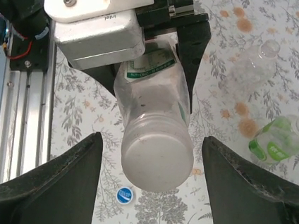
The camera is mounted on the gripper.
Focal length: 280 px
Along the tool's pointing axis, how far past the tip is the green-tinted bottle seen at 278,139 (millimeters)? 160 mm
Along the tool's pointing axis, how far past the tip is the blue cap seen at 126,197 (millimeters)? 101 mm
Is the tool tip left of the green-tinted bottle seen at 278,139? Yes
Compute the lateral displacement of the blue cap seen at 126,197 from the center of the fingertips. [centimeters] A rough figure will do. Left: 5 cm
